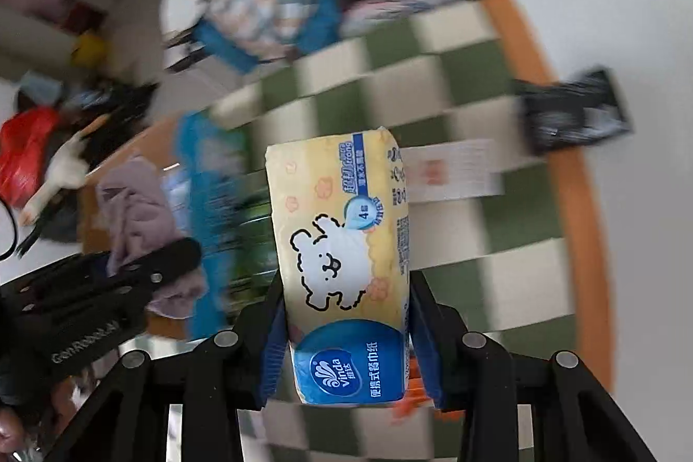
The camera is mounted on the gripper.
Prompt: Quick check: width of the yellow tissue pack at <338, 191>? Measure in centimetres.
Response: 4 centimetres

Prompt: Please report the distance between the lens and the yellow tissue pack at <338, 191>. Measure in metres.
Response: 0.09 metres

